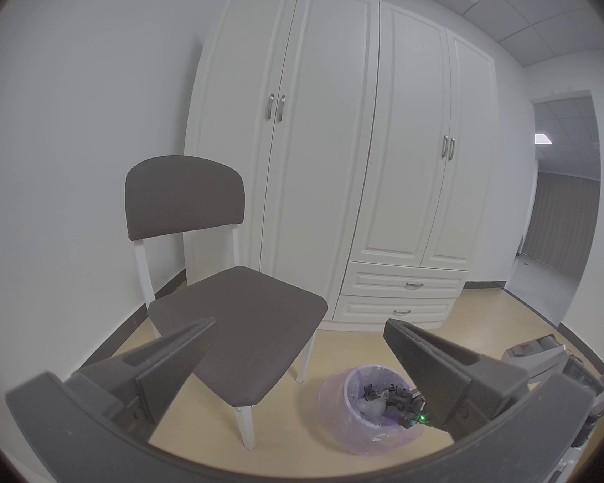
distance between the surface at (x=364, y=187) and the surface at (x=458, y=193) (inches) = 20.4
the surface at (x=280, y=216) distance from viewpoint (inches) = 30.4
depth of the surface at (x=417, y=206) (inches) = 29.9
far object the surface at (x=249, y=116) vs the surface at (x=458, y=193) = surface at (x=458, y=193)
the surface at (x=364, y=187) camera distance (inches) = 28.8
the surface at (x=249, y=116) → the surface at (x=382, y=141) length (inches) = 21.9
